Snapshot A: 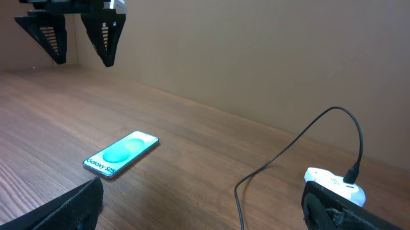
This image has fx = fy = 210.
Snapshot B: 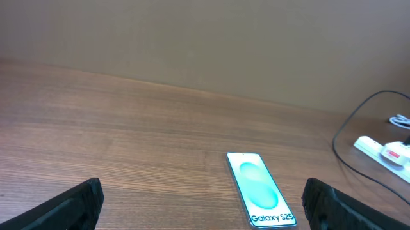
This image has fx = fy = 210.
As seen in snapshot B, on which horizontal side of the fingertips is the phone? right
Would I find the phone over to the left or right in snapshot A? left
